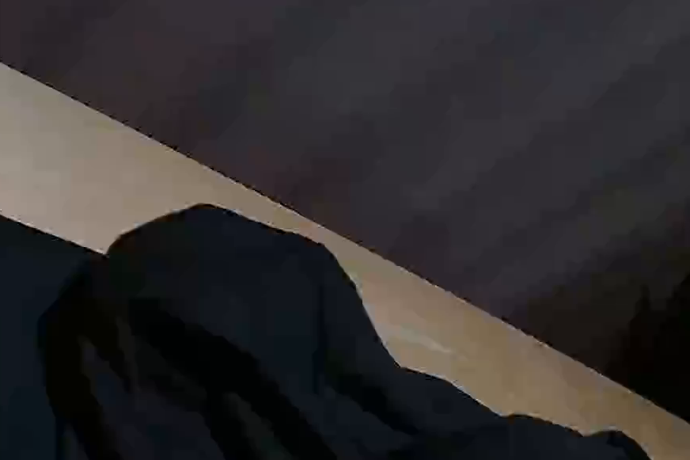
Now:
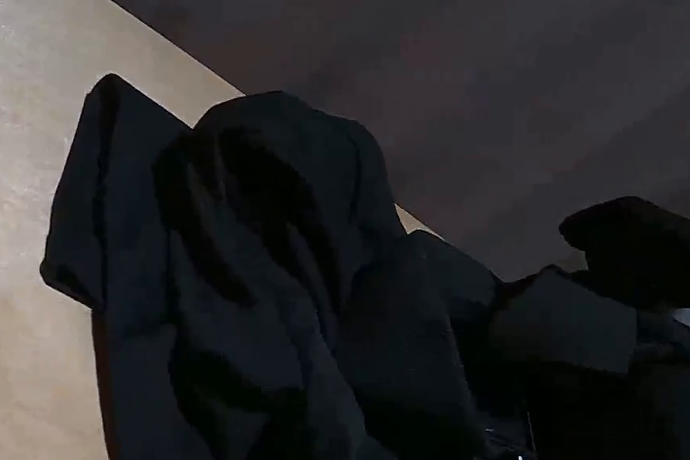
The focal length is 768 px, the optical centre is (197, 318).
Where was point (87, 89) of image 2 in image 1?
out of view
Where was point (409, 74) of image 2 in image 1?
[377, 28]
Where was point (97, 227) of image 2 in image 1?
out of view
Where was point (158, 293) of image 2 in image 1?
out of view
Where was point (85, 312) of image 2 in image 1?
out of view
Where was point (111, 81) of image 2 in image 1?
out of view
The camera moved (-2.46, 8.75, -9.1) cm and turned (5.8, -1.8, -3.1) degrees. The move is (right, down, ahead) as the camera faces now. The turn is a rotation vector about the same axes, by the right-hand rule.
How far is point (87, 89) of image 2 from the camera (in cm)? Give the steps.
Match in image 1: out of view, so can't triangulate
Depth ≈ 33.0 cm
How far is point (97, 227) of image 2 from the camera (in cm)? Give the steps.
Match in image 1: out of view, so can't triangulate
Depth ≈ 27.7 cm
